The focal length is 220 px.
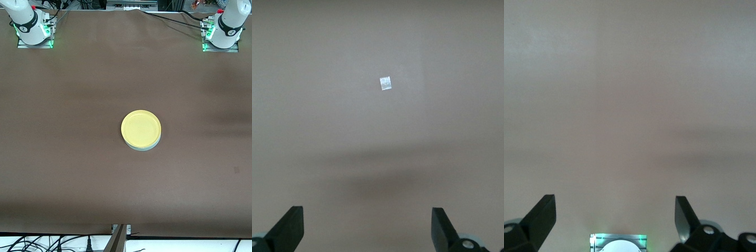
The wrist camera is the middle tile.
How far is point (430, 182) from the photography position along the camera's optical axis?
541 mm

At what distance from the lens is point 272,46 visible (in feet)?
1.721

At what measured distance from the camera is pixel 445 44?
51.3 cm

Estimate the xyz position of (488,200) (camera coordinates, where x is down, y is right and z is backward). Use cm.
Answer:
(18.9, 28.1, -54.2)

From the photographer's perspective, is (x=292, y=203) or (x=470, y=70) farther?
(x=292, y=203)

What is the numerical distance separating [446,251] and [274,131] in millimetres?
523

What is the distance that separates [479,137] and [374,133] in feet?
0.853

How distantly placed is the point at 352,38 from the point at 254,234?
55.9 centimetres

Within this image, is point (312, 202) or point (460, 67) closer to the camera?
point (460, 67)

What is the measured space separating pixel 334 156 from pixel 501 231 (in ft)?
1.537

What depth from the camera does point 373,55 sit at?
52.0 cm

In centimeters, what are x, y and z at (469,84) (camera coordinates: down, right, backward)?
(-9.8, 22.0, -51.9)

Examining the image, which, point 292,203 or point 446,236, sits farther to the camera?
point 292,203

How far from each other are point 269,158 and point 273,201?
0.112 meters

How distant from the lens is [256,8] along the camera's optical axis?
0.519 metres

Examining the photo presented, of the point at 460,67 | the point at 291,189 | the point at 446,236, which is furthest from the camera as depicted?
the point at 291,189

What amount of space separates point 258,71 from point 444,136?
0.482m

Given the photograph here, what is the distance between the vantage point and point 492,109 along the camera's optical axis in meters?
0.523

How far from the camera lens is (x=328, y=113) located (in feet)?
1.753

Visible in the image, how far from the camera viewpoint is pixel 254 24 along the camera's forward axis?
1.711ft

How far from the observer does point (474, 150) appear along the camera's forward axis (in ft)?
1.746

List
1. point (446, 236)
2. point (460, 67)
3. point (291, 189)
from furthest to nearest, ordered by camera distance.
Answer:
point (291, 189), point (460, 67), point (446, 236)

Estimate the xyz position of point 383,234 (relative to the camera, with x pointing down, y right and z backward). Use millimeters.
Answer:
(281, 15, -557)
